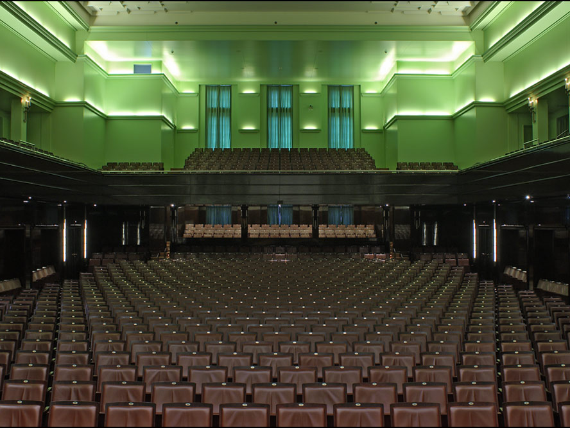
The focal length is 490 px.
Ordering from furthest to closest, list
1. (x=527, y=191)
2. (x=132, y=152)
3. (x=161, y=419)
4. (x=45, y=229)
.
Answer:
(x=132, y=152)
(x=45, y=229)
(x=527, y=191)
(x=161, y=419)

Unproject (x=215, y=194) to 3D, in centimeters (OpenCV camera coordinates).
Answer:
(-283, -80, 1988)

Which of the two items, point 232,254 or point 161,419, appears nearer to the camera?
point 161,419

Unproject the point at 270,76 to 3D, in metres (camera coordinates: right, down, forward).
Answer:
(-0.78, -7.38, 26.04)

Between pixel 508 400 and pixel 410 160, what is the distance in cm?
1998

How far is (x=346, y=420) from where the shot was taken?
13.6 ft

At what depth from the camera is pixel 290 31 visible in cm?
2111

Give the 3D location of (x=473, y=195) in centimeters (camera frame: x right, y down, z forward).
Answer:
(680, -66, 1760)

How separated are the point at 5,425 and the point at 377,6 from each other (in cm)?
2038

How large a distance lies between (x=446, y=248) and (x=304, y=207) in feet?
22.7

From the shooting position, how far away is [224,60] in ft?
77.5

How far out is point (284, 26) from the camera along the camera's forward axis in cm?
2102

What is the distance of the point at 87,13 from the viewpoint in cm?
2065

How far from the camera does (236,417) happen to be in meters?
4.16

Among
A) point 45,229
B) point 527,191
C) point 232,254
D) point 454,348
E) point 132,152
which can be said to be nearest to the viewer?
point 454,348

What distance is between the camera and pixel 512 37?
18.3 meters

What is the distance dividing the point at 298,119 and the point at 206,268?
46.2 ft

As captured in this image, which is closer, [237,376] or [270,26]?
[237,376]

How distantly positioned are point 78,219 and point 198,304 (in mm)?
10322

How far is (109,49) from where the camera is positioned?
73.2ft

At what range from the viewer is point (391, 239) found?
21551 mm

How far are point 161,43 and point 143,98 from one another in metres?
3.33

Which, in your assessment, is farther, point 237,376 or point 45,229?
point 45,229
